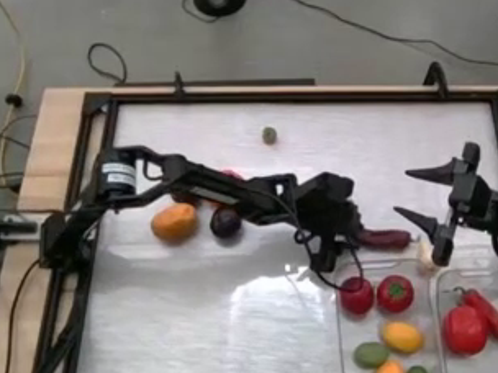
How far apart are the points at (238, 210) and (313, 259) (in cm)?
20.0
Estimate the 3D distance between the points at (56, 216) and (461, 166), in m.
0.679
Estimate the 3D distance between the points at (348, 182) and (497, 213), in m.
0.341
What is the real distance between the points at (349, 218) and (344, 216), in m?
0.010
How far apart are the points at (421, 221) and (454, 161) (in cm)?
10.0
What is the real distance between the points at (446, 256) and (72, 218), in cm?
58.1
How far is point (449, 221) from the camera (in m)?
0.752
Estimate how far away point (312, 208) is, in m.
0.892
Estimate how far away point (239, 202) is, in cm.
84.2
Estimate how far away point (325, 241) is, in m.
0.987
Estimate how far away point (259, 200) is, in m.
0.863
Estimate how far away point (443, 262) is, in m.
0.718
